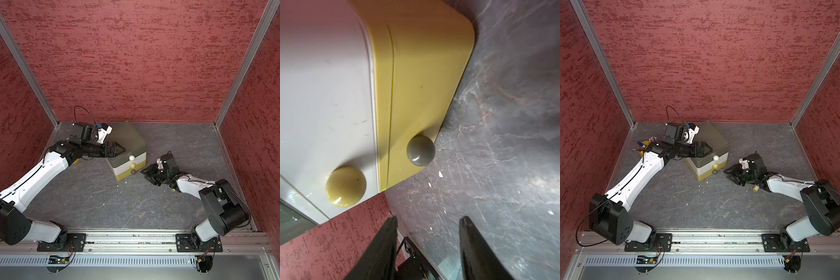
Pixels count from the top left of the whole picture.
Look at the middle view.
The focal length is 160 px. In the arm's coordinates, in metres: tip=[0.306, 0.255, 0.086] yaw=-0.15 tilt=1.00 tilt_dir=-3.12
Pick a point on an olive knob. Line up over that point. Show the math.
Olive knob: at (421, 150)
Where the gripper would land: (501, 174)
Error right in the picture ≈ -0.056 m
Error up in the picture ≈ 0.004 m
Picture right, in the arm's axes = (cos(yaw), sin(yaw)) = (cos(-0.15), sin(-0.15)) = (0.989, -0.149)
Picture up, in the arm's axes = (-sin(yaw), cos(yaw)) = (0.149, 0.989)
Move = error right · picture right + error up · picture up = -0.056 · (0.989, -0.149) + 0.004 · (0.149, 0.989) = (-0.055, 0.012) m
New position = tip + move = (0.306, 0.255) + (-0.055, 0.012) = (0.251, 0.267) m
Distance to move = √((-0.055)² + 0.012²) = 0.056 m
Lined up before moving (within 0.02 m)? 0.056 ≥ 0.02, so no
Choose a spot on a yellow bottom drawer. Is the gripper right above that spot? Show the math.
Yellow bottom drawer: at (422, 73)
Where the gripper would land: (501, 174)
Error right in the picture ≈ -0.045 m
Error up in the picture ≈ 0.070 m
Picture right, in the arm's axes = (cos(yaw), sin(yaw)) = (cos(-0.15), sin(-0.15)) = (0.989, -0.149)
Picture up, in the arm's axes = (-sin(yaw), cos(yaw)) = (0.149, 0.989)
Move = error right · picture right + error up · picture up = -0.045 · (0.989, -0.149) + 0.070 · (0.149, 0.989) = (-0.034, 0.076) m
New position = tip + move = (0.306, 0.255) + (-0.034, 0.076) = (0.272, 0.331) m
Distance to move = √((-0.034)² + 0.076²) = 0.083 m
Lined up (within 0.02 m)? 0.083 ≥ 0.02, so no
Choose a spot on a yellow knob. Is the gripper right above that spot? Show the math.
Yellow knob: at (346, 186)
Where the gripper would land: (501, 174)
Error right in the picture ≈ -0.051 m
Error up in the picture ≈ 0.004 m
Picture right, in the arm's axes = (cos(yaw), sin(yaw)) = (cos(-0.15), sin(-0.15)) = (0.989, -0.149)
Picture up, in the arm's axes = (-sin(yaw), cos(yaw)) = (0.149, 0.989)
Move = error right · picture right + error up · picture up = -0.051 · (0.989, -0.149) + 0.004 · (0.149, 0.989) = (-0.050, 0.012) m
New position = tip + move = (0.306, 0.255) + (-0.050, 0.012) = (0.256, 0.267) m
Distance to move = √((-0.050)² + 0.012²) = 0.051 m
Lined up (within 0.02 m)? 0.051 ≥ 0.02, so no
